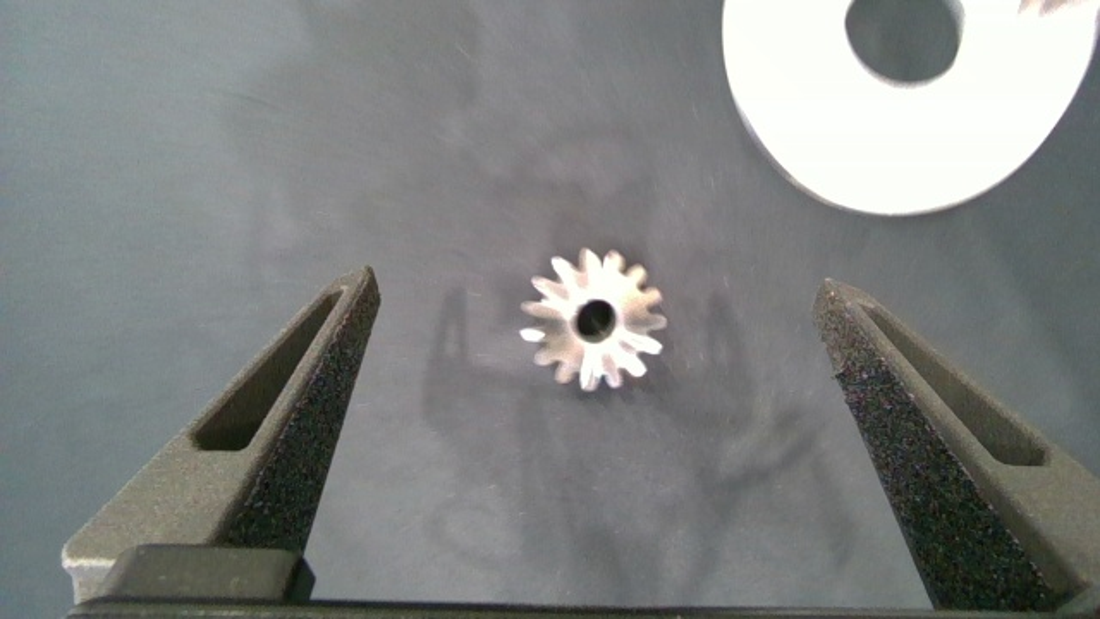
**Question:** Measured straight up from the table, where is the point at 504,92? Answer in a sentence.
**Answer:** The point at 504,92 is 0.0 centimetres above the table.

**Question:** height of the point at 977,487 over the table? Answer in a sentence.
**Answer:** The point at 977,487 is 15.4 centimetres above the table.

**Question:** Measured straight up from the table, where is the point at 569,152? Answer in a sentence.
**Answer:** The point at 569,152 is 0.0 centimetres above the table.

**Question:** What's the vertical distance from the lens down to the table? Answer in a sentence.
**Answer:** The lens's height over the table is 22.6 centimetres.

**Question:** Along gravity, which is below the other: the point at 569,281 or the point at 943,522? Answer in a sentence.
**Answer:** Of the point at 569,281 and the point at 943,522, the point at 569,281 is lower.

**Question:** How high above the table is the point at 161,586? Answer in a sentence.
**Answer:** Measured up from the table, the point at 161,586 is at 17.0 centimetres.

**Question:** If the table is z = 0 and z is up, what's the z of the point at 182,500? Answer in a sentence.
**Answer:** The point at 182,500 is 15.9 centimetres above the table.

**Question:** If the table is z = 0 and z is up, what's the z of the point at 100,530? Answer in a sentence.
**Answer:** Relative to the table, the height of the point at 100,530 is 16.3 centimetres.

